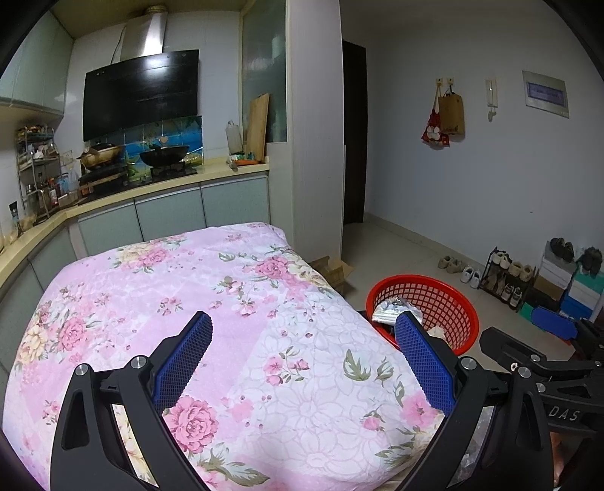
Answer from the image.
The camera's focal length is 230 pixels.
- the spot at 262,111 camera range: 110.8 centimeters
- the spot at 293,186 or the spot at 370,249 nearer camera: The spot at 293,186
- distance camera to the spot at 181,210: 107.3 centimeters
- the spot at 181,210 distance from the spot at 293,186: 58.7 centimeters
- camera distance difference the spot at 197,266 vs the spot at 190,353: 34.6 centimeters
